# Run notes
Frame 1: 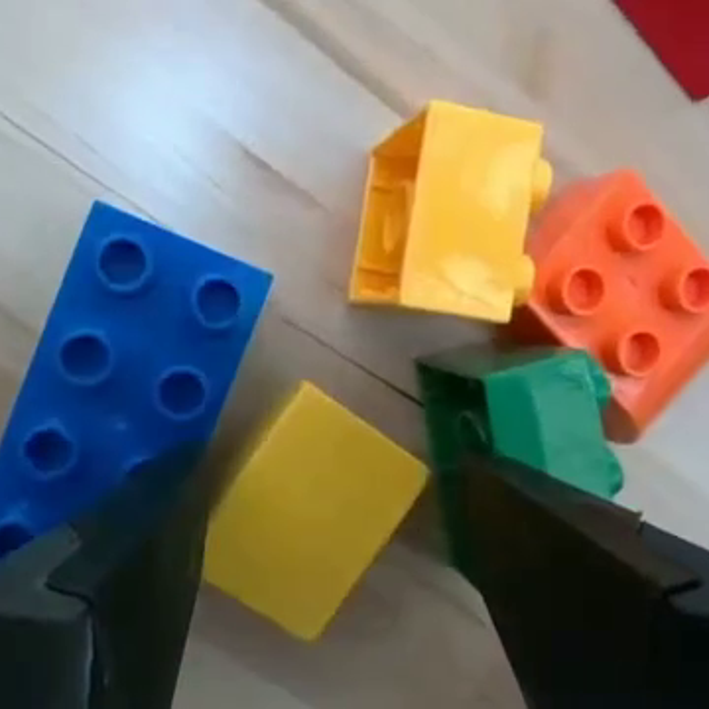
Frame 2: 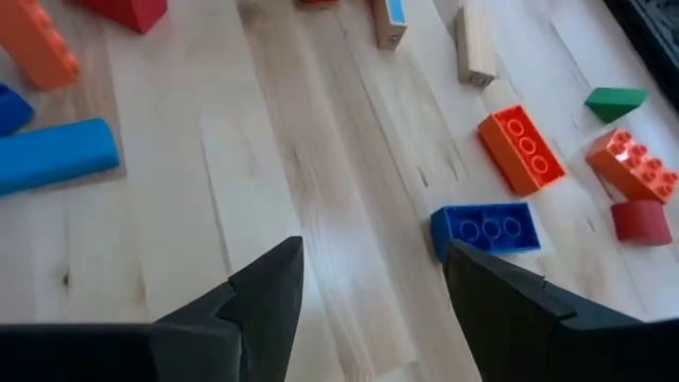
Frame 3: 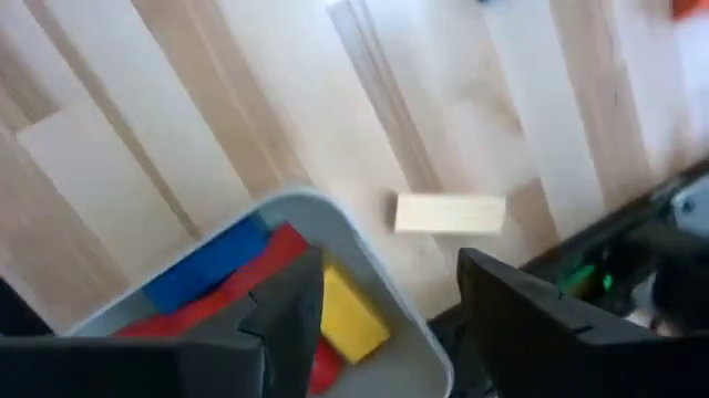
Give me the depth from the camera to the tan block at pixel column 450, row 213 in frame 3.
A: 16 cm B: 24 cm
B
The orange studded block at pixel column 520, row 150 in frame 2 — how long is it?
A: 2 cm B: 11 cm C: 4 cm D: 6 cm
D
